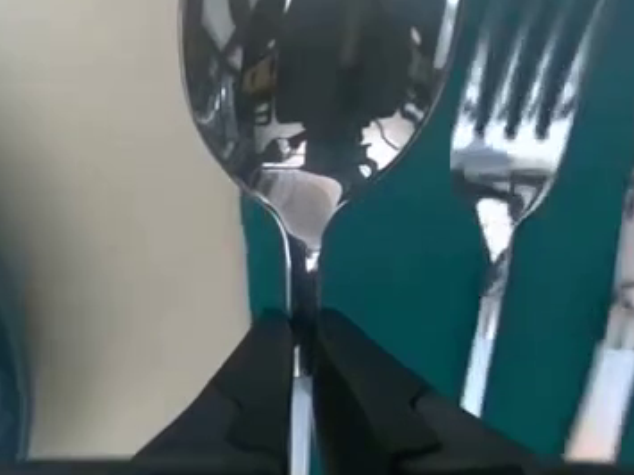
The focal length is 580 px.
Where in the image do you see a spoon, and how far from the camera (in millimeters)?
(302,34), 96 millimeters

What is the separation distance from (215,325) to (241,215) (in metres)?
0.039

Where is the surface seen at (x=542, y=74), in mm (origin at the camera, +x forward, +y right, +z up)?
(144, 53, 39)

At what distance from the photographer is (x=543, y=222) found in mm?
156

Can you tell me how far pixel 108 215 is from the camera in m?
0.175

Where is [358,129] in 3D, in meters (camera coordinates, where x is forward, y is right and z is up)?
(0.101, 0.007, 0.019)

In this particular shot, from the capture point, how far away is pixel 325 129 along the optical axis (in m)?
0.101

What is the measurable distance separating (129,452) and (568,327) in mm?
153

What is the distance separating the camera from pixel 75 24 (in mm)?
157

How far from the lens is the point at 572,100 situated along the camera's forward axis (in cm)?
14.5

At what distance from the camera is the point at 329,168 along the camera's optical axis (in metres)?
0.102

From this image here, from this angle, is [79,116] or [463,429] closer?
[463,429]

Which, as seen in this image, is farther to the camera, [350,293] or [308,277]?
[350,293]

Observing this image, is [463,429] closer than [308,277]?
Yes

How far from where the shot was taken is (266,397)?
0.066 metres

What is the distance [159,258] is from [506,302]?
0.339ft

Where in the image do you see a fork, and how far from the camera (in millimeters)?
(536,72), 144 millimeters

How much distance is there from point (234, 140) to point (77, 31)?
0.090 metres

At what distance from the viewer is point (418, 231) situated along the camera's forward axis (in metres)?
0.160
